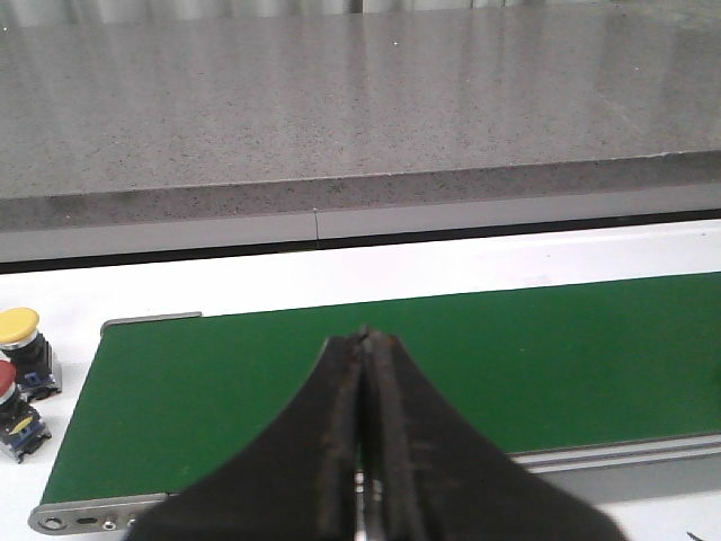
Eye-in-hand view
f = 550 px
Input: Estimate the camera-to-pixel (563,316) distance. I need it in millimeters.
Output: ~431 mm.
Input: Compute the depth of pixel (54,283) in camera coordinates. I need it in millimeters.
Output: ~589 mm.
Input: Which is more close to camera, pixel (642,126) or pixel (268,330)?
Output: Pixel (268,330).
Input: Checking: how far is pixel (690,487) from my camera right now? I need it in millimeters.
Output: ~390 mm.
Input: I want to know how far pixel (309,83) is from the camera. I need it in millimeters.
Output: ~774 mm.
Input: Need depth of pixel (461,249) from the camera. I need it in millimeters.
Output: ~615 mm.
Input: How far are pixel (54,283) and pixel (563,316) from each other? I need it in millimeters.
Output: ~507 mm.
